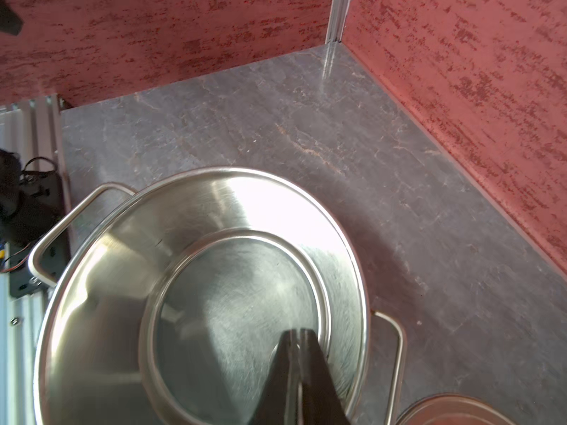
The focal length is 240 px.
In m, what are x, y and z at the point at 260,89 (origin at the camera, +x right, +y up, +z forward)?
(-0.055, 0.277, 0.575)

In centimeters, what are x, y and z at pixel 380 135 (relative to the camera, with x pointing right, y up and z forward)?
(22.1, 16.2, 52.6)

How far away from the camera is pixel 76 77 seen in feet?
1.75

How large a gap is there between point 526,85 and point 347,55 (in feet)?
1.38

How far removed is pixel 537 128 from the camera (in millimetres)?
380

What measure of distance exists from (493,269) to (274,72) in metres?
0.61

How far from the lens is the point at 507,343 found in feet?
1.15

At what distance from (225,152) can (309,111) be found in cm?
21.5

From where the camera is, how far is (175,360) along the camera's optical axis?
0.33 metres

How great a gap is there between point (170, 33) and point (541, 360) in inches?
34.96

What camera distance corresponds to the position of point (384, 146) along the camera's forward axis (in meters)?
0.51

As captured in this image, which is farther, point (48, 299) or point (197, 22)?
point (197, 22)

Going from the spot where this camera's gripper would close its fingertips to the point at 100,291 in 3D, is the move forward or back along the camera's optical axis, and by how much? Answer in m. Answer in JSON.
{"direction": "forward", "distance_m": 0.148}

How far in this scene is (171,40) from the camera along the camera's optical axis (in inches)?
21.81

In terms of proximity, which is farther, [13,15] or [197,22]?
[197,22]

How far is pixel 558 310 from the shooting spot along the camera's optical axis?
0.37 metres

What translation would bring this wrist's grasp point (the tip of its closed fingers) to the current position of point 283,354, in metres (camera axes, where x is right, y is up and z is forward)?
(-0.005, 0.005, -0.015)

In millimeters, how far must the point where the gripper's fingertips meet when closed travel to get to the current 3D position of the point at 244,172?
199

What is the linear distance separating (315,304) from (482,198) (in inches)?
15.71

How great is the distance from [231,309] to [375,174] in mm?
355

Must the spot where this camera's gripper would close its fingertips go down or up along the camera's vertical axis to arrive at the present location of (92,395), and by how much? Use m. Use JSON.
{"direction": "down", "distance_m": 0.100}

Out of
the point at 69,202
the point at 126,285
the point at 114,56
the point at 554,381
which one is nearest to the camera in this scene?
the point at 126,285

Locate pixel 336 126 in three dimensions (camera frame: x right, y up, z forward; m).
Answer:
(0.120, 0.181, 0.532)

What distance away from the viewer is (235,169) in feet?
0.87

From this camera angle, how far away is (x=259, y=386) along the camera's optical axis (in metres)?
0.32

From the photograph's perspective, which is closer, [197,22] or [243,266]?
[243,266]

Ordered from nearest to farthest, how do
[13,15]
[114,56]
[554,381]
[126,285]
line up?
[13,15]
[126,285]
[554,381]
[114,56]
